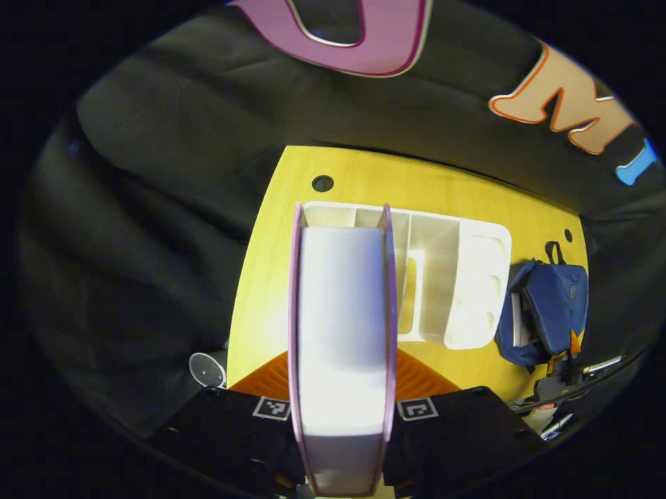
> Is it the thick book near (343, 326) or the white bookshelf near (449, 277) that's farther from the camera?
The white bookshelf
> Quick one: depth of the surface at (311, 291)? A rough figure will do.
Roughly 9 centimeters
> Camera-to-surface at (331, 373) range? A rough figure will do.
Roughly 7 centimeters
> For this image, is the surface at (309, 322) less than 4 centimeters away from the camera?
Nope
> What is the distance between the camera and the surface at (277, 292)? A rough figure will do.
Roughly 49 centimeters
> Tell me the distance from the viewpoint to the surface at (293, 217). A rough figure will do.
Roughly 55 centimeters
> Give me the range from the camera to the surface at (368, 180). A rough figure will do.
Roughly 56 centimeters
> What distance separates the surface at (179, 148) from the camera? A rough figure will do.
Roughly 35 centimeters
